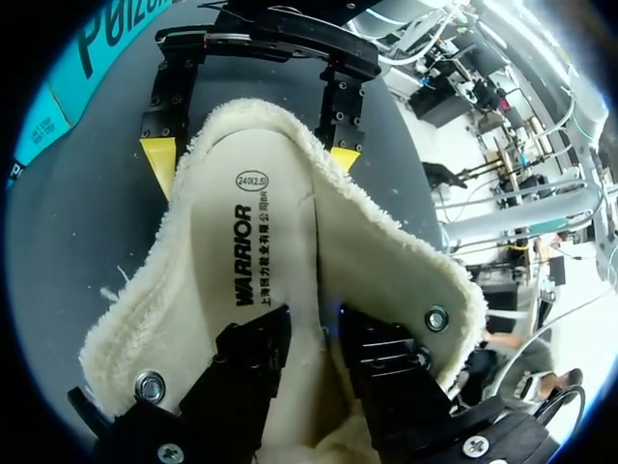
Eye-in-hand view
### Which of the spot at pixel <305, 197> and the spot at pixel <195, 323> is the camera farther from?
spot at pixel <305, 197>

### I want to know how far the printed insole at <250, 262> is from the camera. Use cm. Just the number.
10.0

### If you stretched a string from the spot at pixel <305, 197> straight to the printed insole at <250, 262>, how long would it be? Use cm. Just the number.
4.5

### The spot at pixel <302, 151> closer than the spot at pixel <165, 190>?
No

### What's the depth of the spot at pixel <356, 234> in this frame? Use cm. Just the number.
9.5

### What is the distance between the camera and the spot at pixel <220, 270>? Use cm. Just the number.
9.4

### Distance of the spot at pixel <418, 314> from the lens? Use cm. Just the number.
7.4

